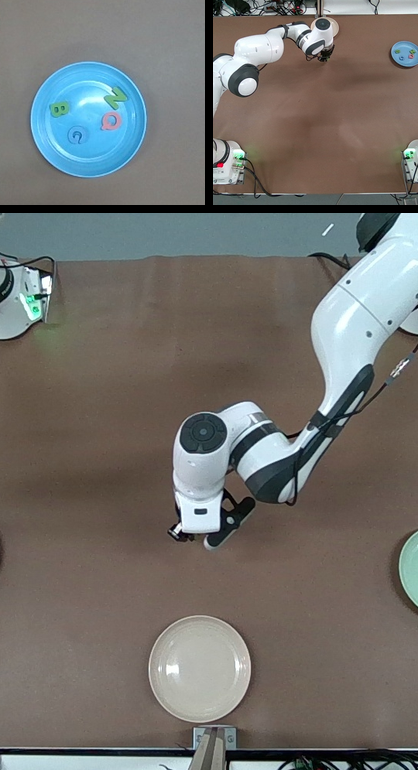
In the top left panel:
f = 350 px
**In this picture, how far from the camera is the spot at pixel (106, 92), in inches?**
24.4

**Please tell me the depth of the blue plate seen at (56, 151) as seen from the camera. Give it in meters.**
0.608

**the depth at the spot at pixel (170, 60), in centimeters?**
63.1

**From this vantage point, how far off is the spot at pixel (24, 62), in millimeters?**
622

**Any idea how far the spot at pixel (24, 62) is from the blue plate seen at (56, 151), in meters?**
0.168

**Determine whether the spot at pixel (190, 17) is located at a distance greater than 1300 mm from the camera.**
Nope

